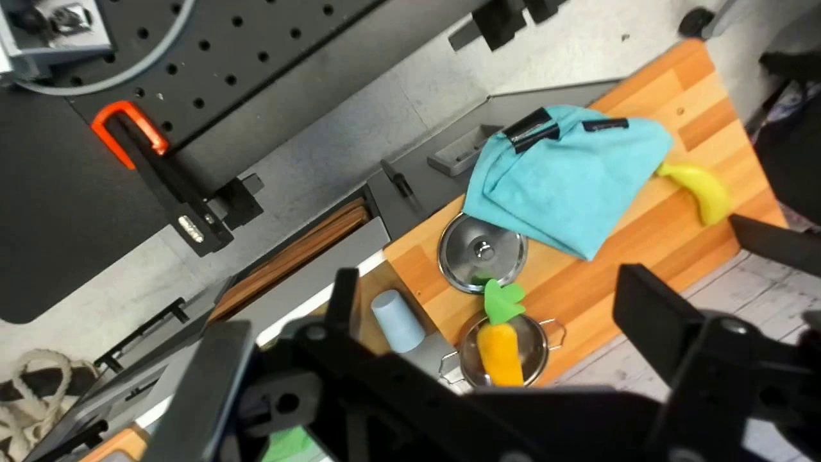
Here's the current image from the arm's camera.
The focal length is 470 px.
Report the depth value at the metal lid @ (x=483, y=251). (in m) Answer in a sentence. The metal lid @ (x=483, y=251) is at a depth of 0.499 m.
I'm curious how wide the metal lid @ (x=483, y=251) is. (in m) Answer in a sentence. The estimated width of the metal lid @ (x=483, y=251) is 0.094 m.
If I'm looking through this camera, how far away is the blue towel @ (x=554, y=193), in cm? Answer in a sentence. The blue towel @ (x=554, y=193) lies at roughly 47.5 cm from the camera.
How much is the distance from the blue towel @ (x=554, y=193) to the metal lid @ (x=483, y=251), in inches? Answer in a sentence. distance from the blue towel @ (x=554, y=193) to the metal lid @ (x=483, y=251) is roughly 3.7 in
